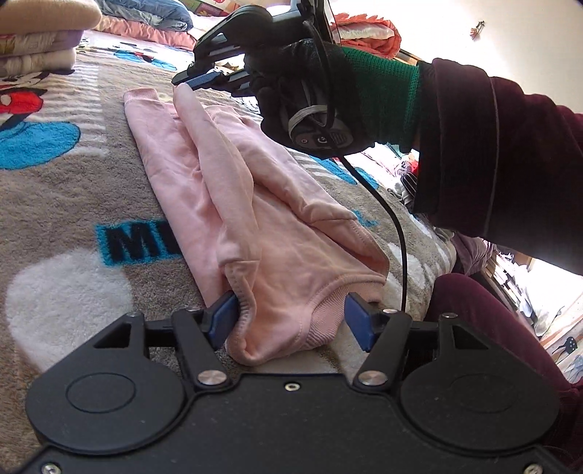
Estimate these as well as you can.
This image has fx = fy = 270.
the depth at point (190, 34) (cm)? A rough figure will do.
Around 96 centimeters.
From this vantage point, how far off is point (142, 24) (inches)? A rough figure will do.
Around 30 inches.
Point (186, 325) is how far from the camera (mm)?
Around 84 millimeters.
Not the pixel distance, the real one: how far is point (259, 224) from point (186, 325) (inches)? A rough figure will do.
Around 6 inches.
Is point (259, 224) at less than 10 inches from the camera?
Yes.
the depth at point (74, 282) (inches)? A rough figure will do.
Around 4 inches.
